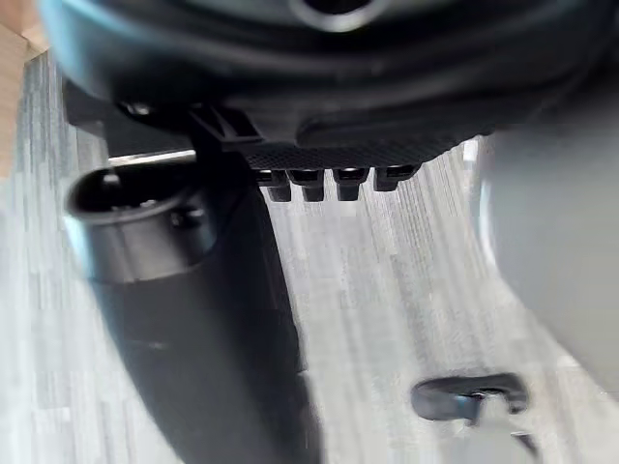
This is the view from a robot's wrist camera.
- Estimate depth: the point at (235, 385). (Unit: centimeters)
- approximately 6.8 centimeters
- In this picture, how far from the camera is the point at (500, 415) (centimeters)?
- approximately 47.6 centimeters
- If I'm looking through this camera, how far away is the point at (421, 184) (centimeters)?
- approximately 58.9 centimeters
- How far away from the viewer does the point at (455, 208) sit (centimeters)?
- approximately 56.7 centimeters
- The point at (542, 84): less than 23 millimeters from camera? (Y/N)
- N
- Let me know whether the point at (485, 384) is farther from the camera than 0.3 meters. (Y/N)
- Y
